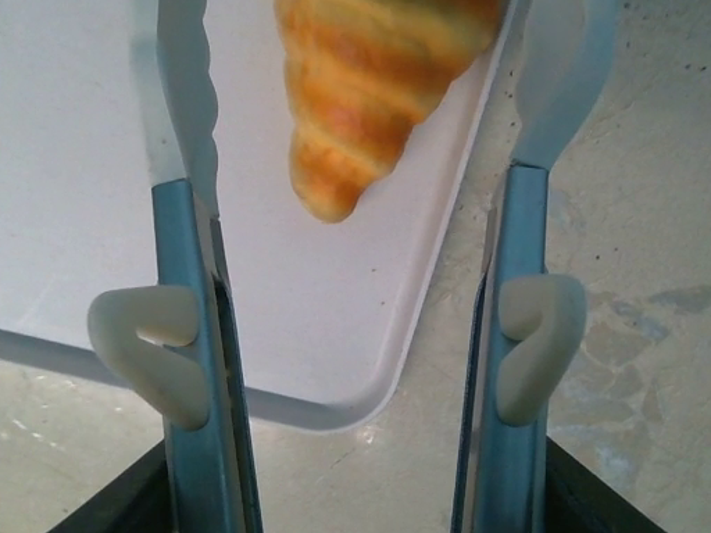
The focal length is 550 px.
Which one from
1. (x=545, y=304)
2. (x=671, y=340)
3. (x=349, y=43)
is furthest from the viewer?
(x=671, y=340)

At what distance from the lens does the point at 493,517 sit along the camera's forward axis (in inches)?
2.73

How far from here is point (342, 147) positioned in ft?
0.636

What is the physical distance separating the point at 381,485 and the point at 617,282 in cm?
14.8

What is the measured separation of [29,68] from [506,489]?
235 mm

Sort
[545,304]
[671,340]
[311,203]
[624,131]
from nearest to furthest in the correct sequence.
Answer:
1. [545,304]
2. [311,203]
3. [624,131]
4. [671,340]

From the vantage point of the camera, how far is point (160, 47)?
0.085m

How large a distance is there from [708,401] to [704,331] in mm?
37

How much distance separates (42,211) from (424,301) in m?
0.170

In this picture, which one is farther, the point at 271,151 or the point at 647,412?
the point at 647,412

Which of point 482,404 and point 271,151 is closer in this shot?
point 482,404

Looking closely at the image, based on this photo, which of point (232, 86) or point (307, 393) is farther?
point (307, 393)

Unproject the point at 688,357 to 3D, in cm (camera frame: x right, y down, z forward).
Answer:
(15.7, 4.3, 25.8)

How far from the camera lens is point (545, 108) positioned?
8.4 cm

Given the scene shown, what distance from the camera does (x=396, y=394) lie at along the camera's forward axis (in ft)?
0.843

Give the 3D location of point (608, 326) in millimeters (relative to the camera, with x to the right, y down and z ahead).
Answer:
(117, 28, 253)

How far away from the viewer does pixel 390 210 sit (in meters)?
0.233

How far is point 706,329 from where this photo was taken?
254 millimetres

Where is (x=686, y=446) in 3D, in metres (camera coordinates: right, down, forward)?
(0.164, 0.089, 0.270)

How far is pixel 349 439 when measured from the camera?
26.2 centimetres

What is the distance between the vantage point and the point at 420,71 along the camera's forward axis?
18.3 centimetres

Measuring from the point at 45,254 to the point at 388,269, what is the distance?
150 mm

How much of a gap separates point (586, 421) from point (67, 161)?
264 millimetres
